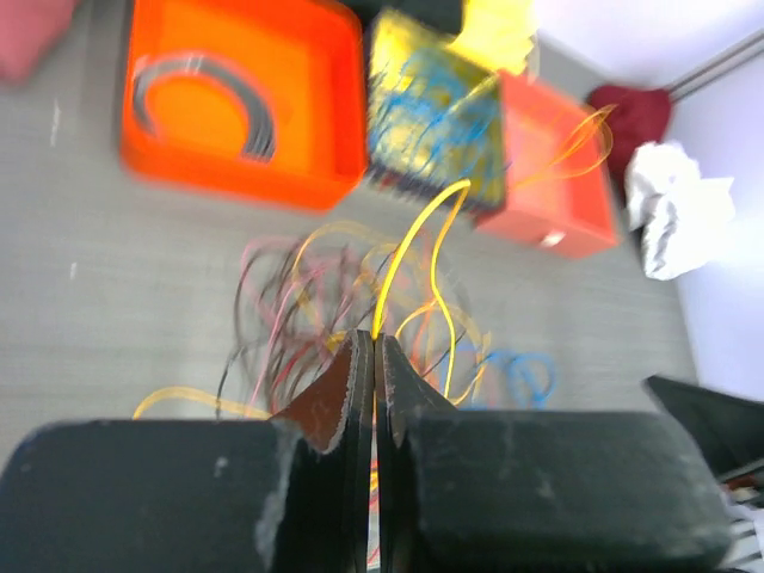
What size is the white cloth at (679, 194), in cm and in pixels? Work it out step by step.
Real span: about 19.4 cm
Opposite edges: (677, 143), (683, 272)
Apparent span = sqrt((683 - 677)^2 + (272 - 143)^2) = 129 px
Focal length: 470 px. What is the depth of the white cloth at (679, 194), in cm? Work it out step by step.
Depth = focal length * real span / apparent span = 470 * 19.4 / 129 = 70.7 cm
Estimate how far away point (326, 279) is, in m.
0.419
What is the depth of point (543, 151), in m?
0.656
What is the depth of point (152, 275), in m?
0.345
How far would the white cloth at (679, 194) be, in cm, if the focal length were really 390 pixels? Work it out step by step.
Depth = focal length * real span / apparent span = 390 * 19.4 / 129 = 58.7 cm
